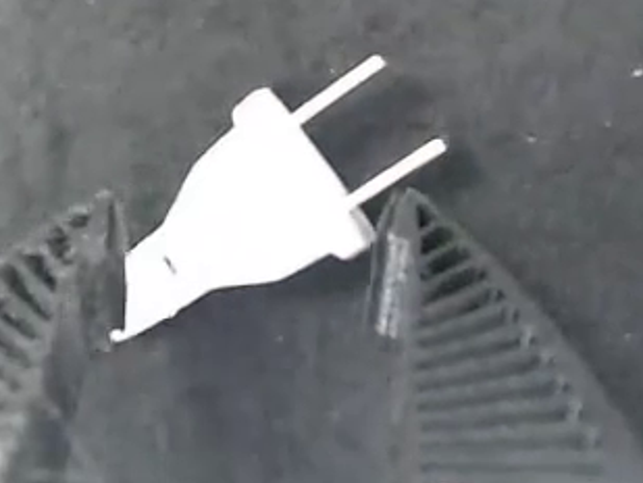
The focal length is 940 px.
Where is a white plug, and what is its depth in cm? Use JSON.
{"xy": [261, 211], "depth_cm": 12.5}
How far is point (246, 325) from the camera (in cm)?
13.2
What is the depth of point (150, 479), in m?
0.14
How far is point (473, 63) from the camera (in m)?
0.12
